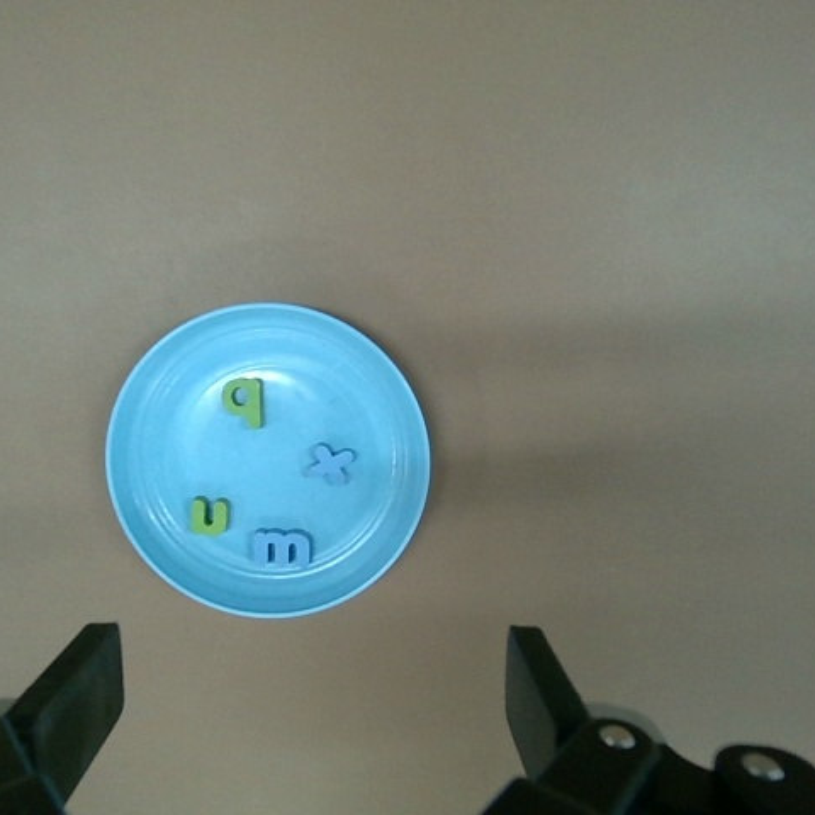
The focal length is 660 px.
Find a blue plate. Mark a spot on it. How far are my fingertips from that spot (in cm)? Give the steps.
Where the fingertips would meet: at (313, 663), depth ≈ 16.4 cm
Blue plate: at (269, 450), depth ≈ 42.5 cm
Forward = object depth - fingertip depth = 42.5 - 16.4 = 26.1 cm
Right of the fingertips ≈ -4.5 cm
Down from the fingertips ≈ -3.9 cm
Distance = √(forward² + right² + down²) = √(26.1² + (-4.5)² + (-3.9)²) = 26.8 cm
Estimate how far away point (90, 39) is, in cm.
38.7
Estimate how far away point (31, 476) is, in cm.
43.2
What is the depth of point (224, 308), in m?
0.414
